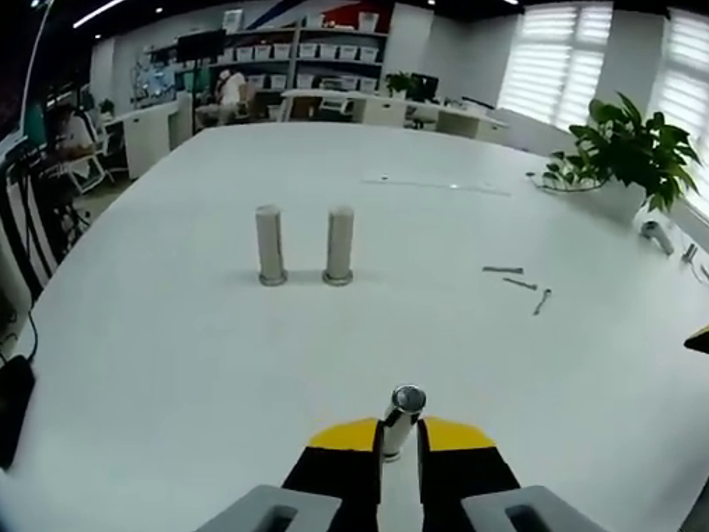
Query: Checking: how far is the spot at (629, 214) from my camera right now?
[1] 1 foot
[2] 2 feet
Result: 2
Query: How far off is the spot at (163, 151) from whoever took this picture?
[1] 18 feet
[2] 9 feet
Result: 2
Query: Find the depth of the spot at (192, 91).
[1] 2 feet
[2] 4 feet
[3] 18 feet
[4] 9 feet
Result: 4
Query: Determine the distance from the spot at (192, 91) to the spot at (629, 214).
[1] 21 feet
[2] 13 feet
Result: 2
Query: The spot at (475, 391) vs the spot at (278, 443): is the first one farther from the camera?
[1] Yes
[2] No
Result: 1
